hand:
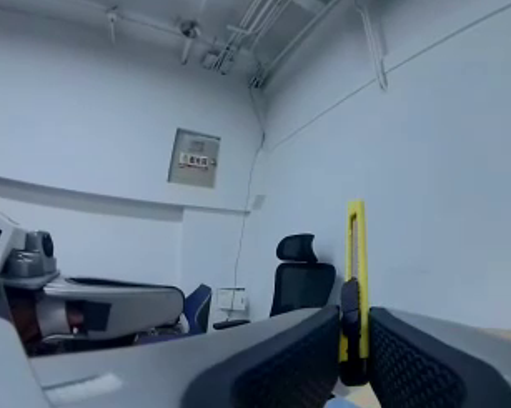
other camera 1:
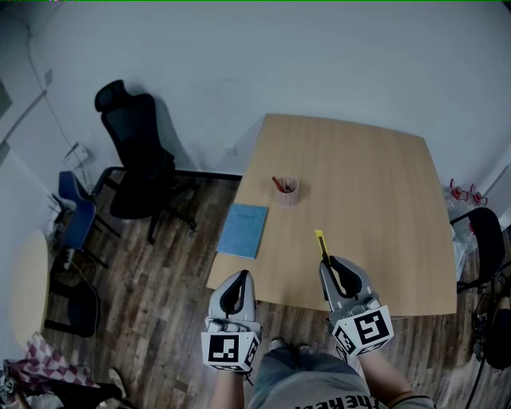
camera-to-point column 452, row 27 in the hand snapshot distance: 80 centimeters
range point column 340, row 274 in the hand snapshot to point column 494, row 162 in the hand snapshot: 105 centimeters
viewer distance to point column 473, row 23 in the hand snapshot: 69 centimeters
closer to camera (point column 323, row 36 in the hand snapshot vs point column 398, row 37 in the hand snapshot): point column 398, row 37 in the hand snapshot
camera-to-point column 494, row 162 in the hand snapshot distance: 63 centimeters
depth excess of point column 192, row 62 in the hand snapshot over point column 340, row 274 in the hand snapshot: 117 centimeters
